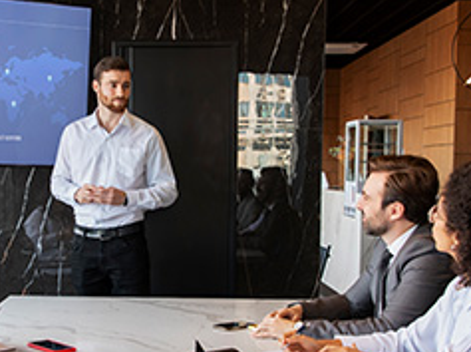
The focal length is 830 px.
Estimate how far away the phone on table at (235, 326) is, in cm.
259.2
